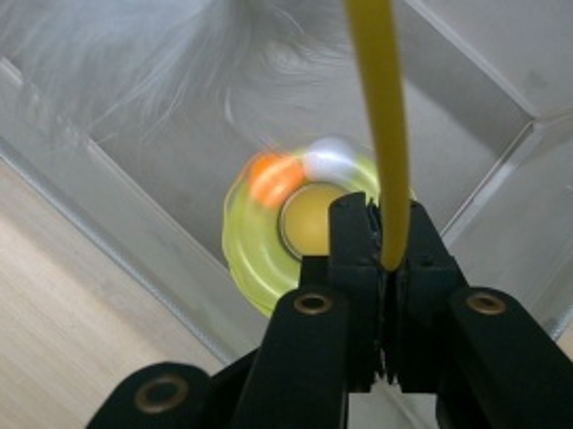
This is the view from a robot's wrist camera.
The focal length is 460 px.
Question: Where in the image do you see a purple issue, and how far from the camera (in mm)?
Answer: not in frame

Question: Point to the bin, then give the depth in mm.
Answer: 559,45, 297 millimeters

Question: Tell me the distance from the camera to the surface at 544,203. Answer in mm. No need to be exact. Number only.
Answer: 266

